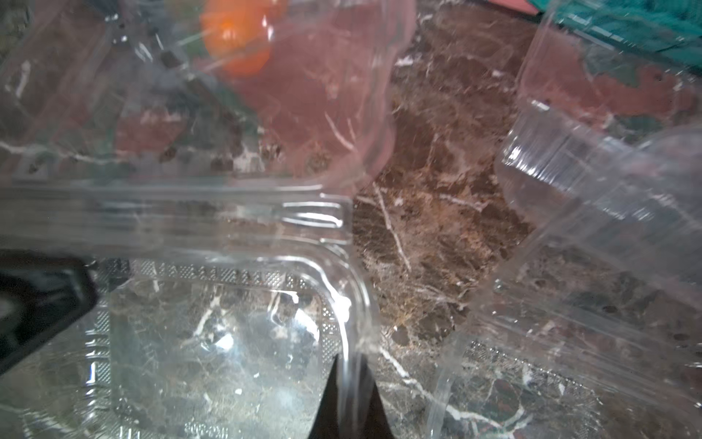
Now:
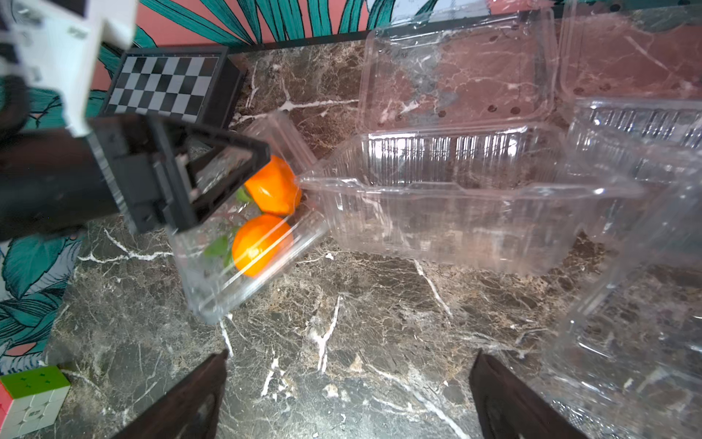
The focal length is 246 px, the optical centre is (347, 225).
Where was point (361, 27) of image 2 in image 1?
out of view
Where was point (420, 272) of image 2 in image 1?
[388, 226]
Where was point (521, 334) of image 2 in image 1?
[464, 290]
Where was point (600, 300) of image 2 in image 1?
[524, 269]
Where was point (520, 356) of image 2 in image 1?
[460, 308]
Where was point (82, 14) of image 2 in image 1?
out of view
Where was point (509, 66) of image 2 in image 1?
[496, 54]
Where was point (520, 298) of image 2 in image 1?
[468, 260]
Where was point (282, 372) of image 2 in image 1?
[223, 311]
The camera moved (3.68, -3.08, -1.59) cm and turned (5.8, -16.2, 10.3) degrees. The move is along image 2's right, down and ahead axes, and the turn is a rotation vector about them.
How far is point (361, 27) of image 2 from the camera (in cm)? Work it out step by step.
Match in image 1: out of view, so can't triangulate
Estimated depth ≈ 31.9 cm
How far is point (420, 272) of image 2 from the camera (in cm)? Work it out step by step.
Match in image 1: (388, 226)
Lens distortion: small
With the camera's turn undone = (388, 226) rotated by (-5.8, 16.2, -10.3) degrees = (467, 238)
Shift in x = 467 - 420 = 47 px
Pixels from centre = 467 - 347 = 120 px
Depth = (focal length * move right - pixels from centre * move ahead) / shift = (246 * 3.68 - 120 * (-1.59)) / 47 = (905.28 - (-190.8)) / 47 = 1096.08 / 47 = 23.3 cm
